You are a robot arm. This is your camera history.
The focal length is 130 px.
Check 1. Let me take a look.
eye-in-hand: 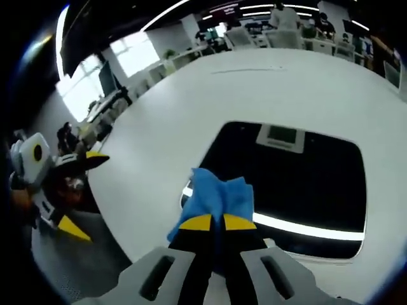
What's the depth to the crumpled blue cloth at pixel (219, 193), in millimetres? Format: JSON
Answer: {"value_mm": 117}
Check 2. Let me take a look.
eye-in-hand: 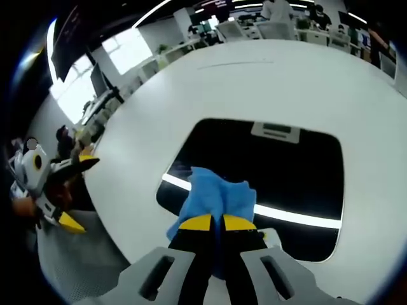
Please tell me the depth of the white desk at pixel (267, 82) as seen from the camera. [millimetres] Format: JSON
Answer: {"value_mm": 250}
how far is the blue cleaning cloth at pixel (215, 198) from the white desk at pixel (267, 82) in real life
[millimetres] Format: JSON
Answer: {"value_mm": 272}
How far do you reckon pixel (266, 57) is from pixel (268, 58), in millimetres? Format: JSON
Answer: {"value_mm": 23}
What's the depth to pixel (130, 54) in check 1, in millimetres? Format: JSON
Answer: {"value_mm": 3030}
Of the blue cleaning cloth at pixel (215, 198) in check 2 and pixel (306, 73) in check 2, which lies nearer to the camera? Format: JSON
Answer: {"value": "blue cleaning cloth at pixel (215, 198) in check 2"}
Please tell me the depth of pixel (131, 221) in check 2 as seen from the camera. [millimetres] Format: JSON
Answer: {"value_mm": 164}
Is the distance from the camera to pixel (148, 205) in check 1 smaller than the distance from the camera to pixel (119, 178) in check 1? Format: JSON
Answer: {"value": true}
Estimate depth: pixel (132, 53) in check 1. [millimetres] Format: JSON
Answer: {"value_mm": 3052}
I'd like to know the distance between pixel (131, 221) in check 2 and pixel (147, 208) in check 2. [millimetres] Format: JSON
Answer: {"value_mm": 41}
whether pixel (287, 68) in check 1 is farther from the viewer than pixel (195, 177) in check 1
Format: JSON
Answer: {"value": true}
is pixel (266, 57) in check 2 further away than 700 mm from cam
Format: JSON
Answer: {"value": false}
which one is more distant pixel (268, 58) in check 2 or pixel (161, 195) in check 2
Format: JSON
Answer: {"value": "pixel (268, 58) in check 2"}
